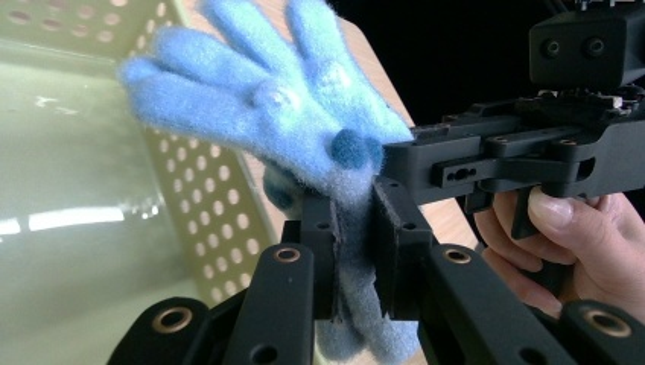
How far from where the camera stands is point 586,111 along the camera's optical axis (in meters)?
0.148

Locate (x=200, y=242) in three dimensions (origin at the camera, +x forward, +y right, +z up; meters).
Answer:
(0.209, -0.078, -0.038)

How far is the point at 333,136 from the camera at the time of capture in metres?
0.096

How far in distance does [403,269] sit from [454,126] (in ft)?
0.332

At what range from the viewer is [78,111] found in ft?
0.705

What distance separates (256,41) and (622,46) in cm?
15.6

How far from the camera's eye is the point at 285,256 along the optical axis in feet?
0.223

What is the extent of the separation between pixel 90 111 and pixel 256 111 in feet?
0.632

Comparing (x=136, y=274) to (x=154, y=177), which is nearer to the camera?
(x=136, y=274)

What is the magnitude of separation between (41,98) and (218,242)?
143 millimetres

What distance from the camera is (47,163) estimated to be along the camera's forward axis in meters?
0.191

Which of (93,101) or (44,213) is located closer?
(44,213)

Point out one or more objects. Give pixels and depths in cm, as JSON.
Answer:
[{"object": "glove", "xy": [259, 107], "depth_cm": 8.9}]

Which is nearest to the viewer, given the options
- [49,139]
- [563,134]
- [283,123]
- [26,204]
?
[283,123]

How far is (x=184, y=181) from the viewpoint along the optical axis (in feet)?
0.698

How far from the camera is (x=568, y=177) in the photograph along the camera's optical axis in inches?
4.79

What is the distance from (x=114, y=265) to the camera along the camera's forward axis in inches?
7.57

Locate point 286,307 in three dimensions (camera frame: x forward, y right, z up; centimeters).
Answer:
(5.3, -0.6, -2.0)
